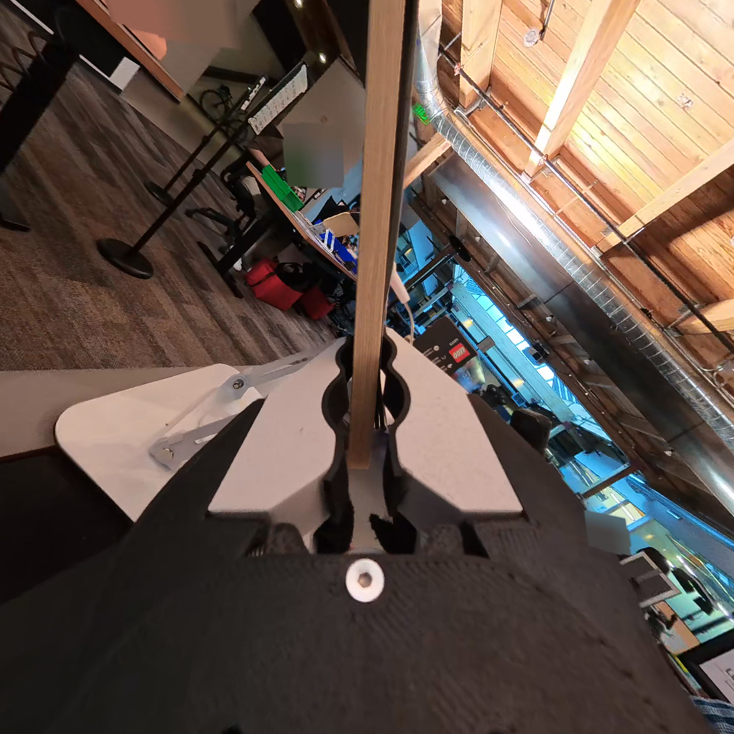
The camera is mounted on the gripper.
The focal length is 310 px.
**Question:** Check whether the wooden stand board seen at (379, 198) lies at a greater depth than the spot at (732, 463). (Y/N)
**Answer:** N.

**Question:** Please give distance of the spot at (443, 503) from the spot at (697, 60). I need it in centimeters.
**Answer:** It comes to 369.8 cm.

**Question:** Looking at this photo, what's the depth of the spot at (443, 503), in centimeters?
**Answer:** Around 6.5 cm.

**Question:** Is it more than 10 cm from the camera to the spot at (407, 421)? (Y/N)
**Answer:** N.

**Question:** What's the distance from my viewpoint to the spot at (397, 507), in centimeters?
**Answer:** Roughly 7.8 cm from the viewpoint.

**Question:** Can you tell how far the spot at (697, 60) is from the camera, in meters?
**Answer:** 2.105 m.

